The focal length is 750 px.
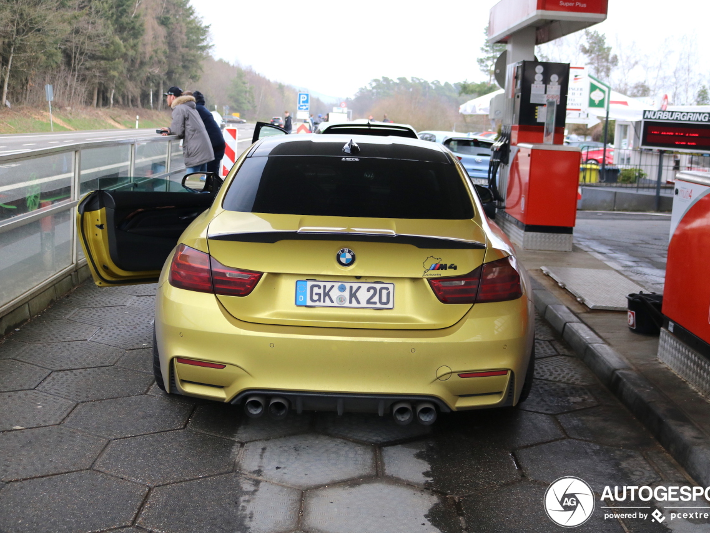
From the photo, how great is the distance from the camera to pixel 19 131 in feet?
174

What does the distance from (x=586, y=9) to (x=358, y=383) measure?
8.44m

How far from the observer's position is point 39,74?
64.9m

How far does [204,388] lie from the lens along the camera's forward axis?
11.0 ft

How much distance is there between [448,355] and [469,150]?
1769 cm

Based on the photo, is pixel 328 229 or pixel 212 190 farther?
pixel 212 190

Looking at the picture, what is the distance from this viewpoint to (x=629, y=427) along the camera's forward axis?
3971mm

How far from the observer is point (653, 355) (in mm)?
4941

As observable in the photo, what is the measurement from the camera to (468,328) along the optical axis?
10.7 ft

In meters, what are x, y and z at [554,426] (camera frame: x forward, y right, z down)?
(3.95, 1.04, 0.83)

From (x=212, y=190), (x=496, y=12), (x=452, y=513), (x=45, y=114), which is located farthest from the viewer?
(x=45, y=114)

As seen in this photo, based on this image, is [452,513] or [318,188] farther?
[318,188]

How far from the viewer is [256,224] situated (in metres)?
3.44

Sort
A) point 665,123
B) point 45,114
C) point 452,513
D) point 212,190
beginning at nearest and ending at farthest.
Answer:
point 452,513
point 212,190
point 665,123
point 45,114

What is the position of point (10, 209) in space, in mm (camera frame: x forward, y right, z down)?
(5332, -2463, -406)

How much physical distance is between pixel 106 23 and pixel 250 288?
78755mm

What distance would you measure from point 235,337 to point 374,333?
596 millimetres

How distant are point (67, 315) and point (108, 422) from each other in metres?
2.27

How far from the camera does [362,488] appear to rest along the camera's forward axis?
3169 mm

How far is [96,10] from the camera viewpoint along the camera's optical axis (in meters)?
73.0

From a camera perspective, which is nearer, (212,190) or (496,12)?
(212,190)

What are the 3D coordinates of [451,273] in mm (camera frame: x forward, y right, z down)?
(3265, 418, 32)

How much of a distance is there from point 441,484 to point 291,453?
0.72 metres
